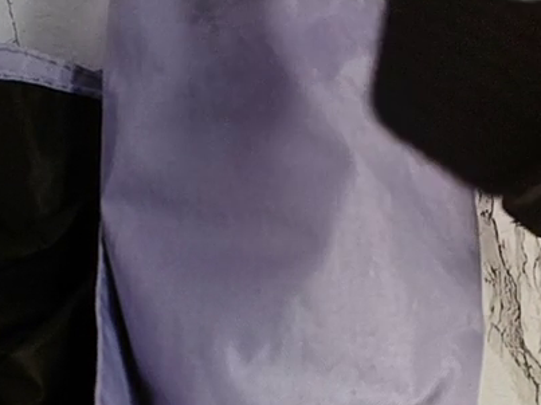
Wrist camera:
From where this photo was taken, how far away is the surface at (6,272)?
Options: 0.049 meters | 0.026 meters | 0.091 meters
0.091 meters
Estimate the distance from the camera to the surface at (340,234).
Options: 0.052 meters | 0.011 meters | 0.005 meters | 0.024 meters
0.052 meters
Tell me how far into the scene the surface at (438,38) sits, measured from the camera.
Options: 0.036 meters | 0.053 meters | 0.079 meters | 0.024 meters
0.036 meters
